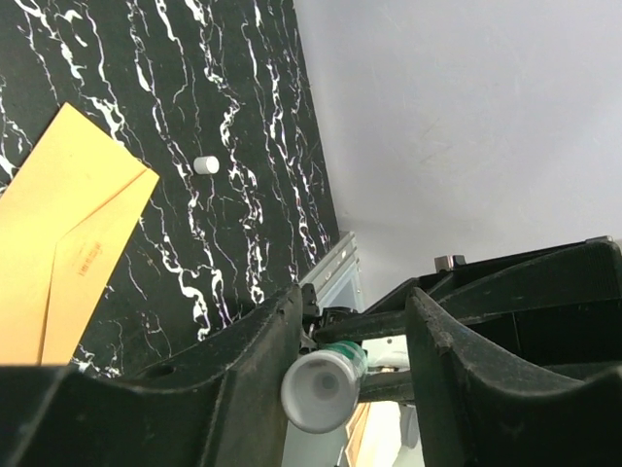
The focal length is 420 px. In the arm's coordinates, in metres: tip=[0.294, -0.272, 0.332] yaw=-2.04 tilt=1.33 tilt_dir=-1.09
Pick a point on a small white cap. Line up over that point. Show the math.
Small white cap: pixel (321, 384)
Where the gripper would land: left of the picture
Gap right in the picture ≈ -0.035 m, after correcting for the viewing angle (in raw pixels, the point is right of the landing spot)
Gap up in the picture ≈ -0.023 m
Picture right, in the arm's axes = (cos(yaw), sin(yaw)) = (cos(-2.04), sin(-2.04)) = (-0.452, -0.892)
Picture up, in the arm's axes = (-sin(yaw), cos(yaw)) = (0.892, -0.452)
Move = gap right × picture right + gap up × picture up = -0.035 × (-0.452, -0.892) + (-0.023) × (0.892, -0.452) = (-0.005, 0.042) m
New position = tip + move = (0.294, -0.272) + (-0.005, 0.042) = (0.289, -0.230) m
Distance to move = √((-0.005)² + 0.042²) = 0.042 m
Lined up to begin with (within 0.02 m)? 0.042 ≥ 0.02, so no
